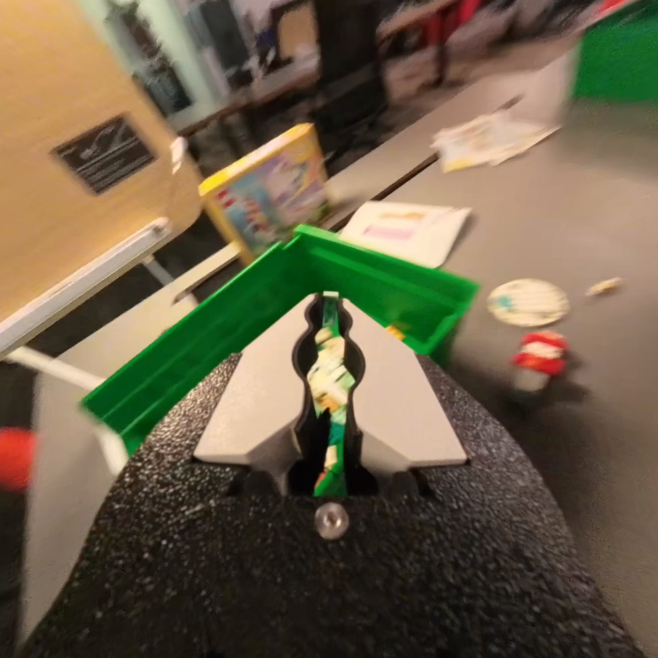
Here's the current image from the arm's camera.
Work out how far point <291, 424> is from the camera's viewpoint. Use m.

0.071 metres

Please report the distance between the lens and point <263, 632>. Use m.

0.038 metres

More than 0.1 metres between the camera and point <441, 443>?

no

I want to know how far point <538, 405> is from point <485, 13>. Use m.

7.030 metres

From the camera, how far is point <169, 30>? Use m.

4.477 metres

